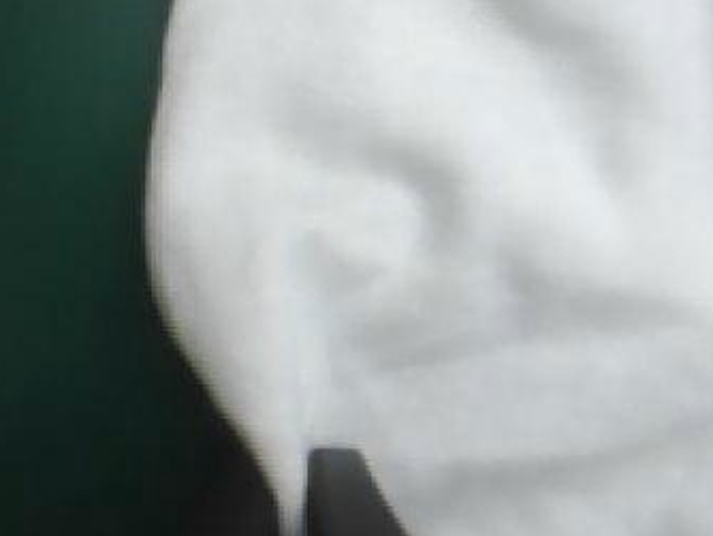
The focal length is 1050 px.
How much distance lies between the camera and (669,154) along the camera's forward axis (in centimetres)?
13.1

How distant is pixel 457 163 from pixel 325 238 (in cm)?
1.8

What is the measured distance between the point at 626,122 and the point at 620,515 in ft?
0.153

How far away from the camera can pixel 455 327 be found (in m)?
0.125

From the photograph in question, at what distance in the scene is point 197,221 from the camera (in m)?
0.119

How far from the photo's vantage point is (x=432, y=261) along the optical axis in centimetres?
12.4

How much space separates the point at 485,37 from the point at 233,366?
0.049 meters

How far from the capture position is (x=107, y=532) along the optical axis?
0.411ft

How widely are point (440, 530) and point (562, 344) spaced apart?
26 mm

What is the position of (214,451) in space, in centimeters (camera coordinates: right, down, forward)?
(-1.7, 2.2, 12.7)

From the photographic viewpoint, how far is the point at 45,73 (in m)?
0.120

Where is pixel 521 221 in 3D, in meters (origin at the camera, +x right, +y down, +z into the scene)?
(0.019, -0.006, 0.124)

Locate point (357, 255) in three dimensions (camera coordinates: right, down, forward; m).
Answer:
(0.000, -0.002, 0.123)

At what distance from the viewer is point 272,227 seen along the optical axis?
0.121 metres

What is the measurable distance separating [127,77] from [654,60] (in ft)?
0.208

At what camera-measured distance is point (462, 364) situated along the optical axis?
0.415 feet

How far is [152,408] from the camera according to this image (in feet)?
0.412

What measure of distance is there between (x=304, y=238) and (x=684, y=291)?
4.6cm
